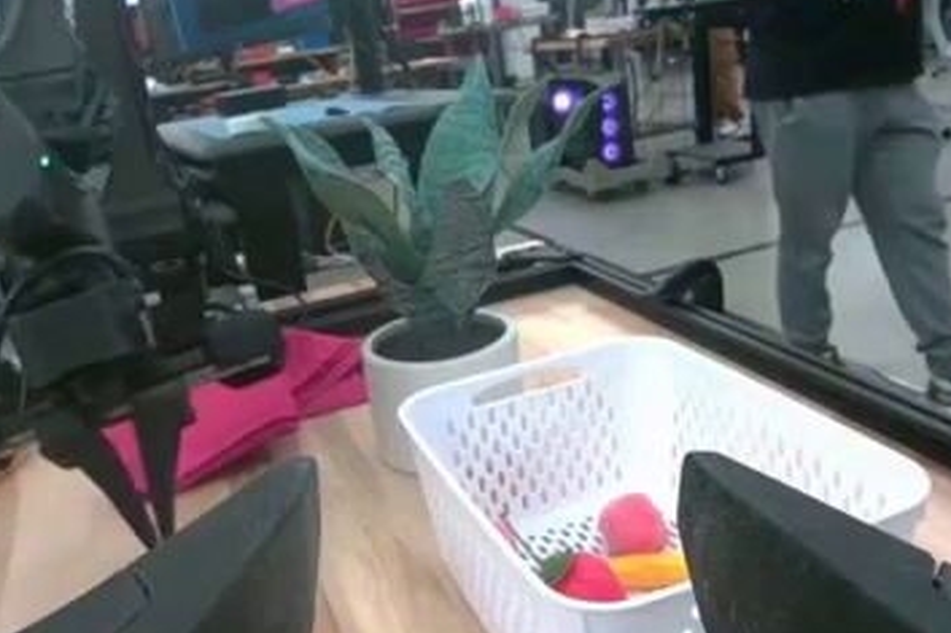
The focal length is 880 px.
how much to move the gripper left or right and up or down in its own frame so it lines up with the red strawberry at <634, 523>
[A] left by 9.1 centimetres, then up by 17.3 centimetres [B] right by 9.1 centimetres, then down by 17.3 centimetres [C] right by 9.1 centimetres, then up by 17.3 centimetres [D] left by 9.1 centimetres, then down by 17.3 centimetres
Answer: B
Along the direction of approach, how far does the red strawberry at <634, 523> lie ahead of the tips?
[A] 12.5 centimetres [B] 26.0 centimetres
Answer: B
